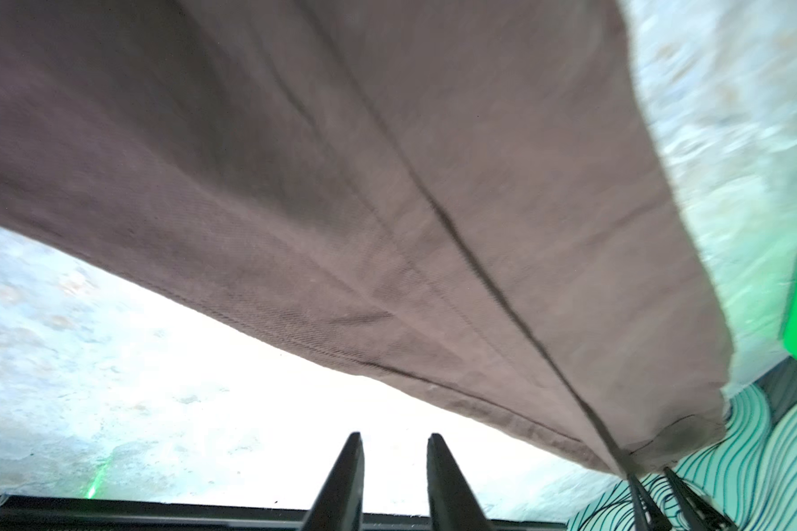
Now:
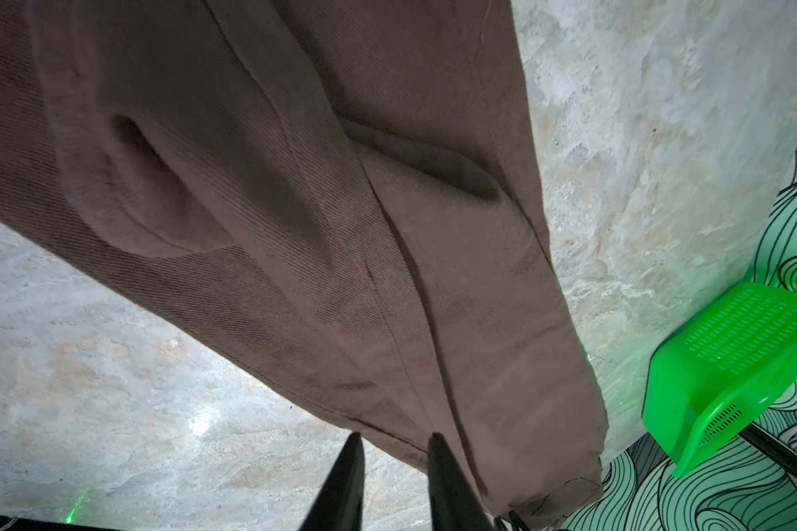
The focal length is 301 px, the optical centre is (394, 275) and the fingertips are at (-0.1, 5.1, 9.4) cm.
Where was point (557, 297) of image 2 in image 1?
[648, 156]
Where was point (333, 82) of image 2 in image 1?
out of view
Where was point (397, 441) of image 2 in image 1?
[436, 388]
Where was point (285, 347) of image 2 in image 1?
[234, 270]
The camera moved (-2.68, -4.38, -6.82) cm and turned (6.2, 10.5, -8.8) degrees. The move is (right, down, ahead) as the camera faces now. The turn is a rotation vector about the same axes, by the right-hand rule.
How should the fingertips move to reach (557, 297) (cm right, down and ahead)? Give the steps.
Match in image 1: (648, 156)
Lens distortion: small, but non-square pixels can throw off triangulation
Depth by eye ≈ 27.6 cm
Right of the camera = (x - centre x) × depth / focal length = (557 - 394) × 27.6 / 301 = 14.9 cm
Down from the camera = (y - centre y) × depth / focal length = (297 - 275) × 27.6 / 301 = 2.0 cm
From the fingertips = (right, down, depth) - fingertips = (14.9, 2.0, 27.6) - (-0.1, 5.1, 9.4) = (15.0, -3.1, 18.2) cm
Is that point where the fingertips would close? no
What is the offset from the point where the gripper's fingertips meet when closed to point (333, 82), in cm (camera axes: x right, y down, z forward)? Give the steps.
Match in image 1: out of view, so can't triangulate
Depth by eye ≈ 13.4 cm
Right of the camera ≈ -2.8 cm
Down from the camera ≈ -8.0 cm
From the fingertips = (right, down, depth) - fingertips = (-2.8, -8.0, 13.4) - (-0.1, 5.1, 9.4) = (-2.7, -13.1, 4.0) cm
Is that point where the fingertips would close? no
